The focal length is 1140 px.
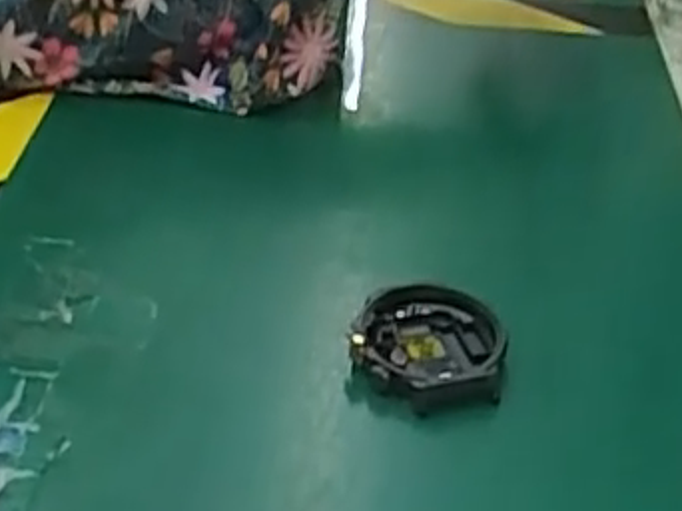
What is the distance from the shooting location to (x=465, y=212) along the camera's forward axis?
0.585 m

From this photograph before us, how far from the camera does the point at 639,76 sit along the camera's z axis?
58.5 cm

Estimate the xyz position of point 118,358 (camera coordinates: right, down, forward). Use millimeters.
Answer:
(-73, 34, 376)

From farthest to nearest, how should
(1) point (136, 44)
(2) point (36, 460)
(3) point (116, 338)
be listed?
(1) point (136, 44), (3) point (116, 338), (2) point (36, 460)

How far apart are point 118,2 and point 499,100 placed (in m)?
0.196

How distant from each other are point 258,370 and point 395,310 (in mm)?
51

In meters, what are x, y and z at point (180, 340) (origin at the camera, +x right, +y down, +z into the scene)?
(-0.054, 0.029, 0.386)

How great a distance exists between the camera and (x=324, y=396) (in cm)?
36.4

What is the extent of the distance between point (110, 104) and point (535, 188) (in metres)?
0.217

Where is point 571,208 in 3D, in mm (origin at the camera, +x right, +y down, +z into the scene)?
(121, -25, 598)

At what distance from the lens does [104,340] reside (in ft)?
1.255

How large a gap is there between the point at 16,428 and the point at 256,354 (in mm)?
80

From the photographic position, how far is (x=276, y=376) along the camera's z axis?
0.371 meters

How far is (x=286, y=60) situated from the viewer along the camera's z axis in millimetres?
505

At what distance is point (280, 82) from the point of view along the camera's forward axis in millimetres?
501

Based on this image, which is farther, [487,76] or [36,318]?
[487,76]

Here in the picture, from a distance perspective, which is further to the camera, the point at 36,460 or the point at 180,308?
the point at 180,308

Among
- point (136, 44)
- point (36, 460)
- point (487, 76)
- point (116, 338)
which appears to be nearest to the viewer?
point (36, 460)

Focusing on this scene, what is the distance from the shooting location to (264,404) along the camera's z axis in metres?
0.362

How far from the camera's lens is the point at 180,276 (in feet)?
1.354

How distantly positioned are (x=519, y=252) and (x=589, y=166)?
0.059 meters

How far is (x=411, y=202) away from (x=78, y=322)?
0.737ft

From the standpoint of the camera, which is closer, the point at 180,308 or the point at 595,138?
the point at 180,308
